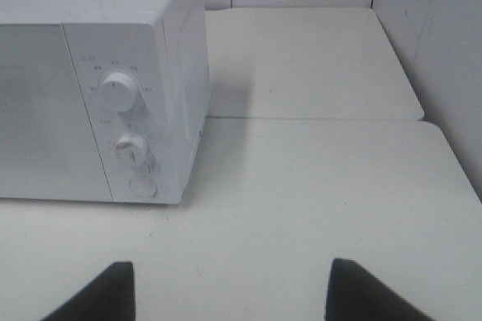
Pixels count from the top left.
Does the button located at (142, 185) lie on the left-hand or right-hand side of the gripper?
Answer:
I'm going with left.
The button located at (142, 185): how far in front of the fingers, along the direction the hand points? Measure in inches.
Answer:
Something like 15.7 inches.
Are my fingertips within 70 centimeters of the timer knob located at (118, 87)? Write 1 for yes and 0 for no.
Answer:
1
